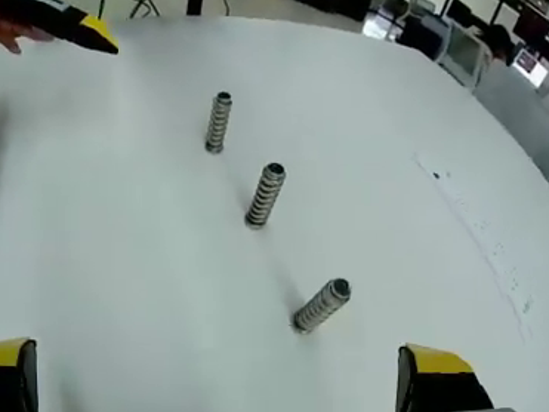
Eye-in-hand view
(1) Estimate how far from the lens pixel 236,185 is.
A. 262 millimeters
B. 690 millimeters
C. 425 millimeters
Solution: A.
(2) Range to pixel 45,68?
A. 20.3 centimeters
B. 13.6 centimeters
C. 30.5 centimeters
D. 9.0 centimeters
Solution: C.
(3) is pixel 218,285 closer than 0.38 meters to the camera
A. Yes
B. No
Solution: A.
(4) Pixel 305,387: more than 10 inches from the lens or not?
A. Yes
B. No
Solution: B.
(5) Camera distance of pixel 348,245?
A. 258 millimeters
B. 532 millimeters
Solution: A.
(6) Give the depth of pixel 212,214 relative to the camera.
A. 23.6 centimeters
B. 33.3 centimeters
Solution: A.
